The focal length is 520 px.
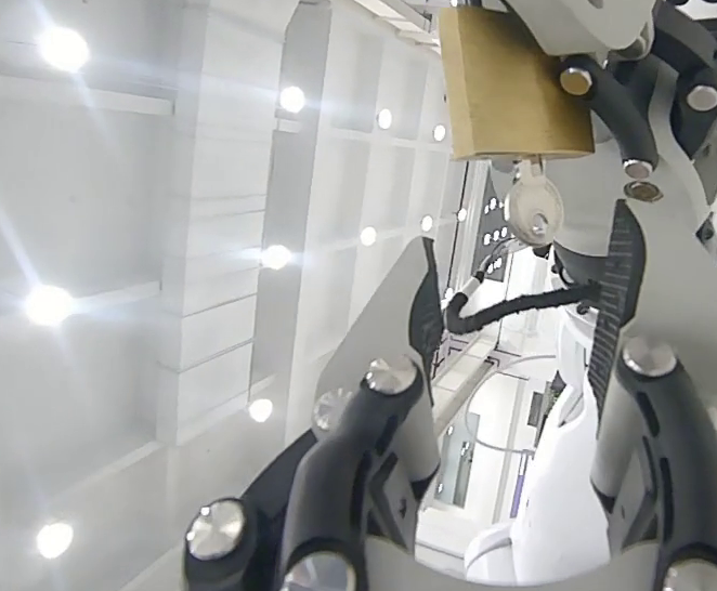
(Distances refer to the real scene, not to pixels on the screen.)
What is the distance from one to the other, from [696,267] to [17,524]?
457.1 centimetres

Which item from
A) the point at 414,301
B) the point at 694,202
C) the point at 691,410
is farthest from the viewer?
the point at 694,202

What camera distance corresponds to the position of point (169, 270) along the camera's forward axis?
14.232ft

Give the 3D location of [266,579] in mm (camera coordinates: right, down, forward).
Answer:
(-14, 46, 92)

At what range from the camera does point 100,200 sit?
3786mm

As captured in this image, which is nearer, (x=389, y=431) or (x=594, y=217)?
(x=389, y=431)

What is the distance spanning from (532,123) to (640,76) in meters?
0.052

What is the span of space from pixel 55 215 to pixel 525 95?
3892mm

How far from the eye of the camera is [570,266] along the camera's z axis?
21.2cm

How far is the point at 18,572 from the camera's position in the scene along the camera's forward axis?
3894mm

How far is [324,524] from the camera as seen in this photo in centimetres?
8.5

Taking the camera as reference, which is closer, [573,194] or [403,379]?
[403,379]

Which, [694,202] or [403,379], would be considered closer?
[403,379]

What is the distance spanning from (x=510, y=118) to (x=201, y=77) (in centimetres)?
414.8

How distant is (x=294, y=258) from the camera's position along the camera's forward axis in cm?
524.3

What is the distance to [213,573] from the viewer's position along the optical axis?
0.296 feet

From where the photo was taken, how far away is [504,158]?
156 mm

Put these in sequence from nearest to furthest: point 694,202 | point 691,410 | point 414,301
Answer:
1. point 691,410
2. point 414,301
3. point 694,202

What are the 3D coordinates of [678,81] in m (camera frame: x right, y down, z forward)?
(0.117, -0.078, 0.163)

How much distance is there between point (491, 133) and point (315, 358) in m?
5.804

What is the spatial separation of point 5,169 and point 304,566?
3.735m

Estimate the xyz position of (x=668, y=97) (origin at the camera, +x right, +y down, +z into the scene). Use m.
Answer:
(0.115, -0.073, 0.167)

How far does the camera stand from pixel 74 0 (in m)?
3.261
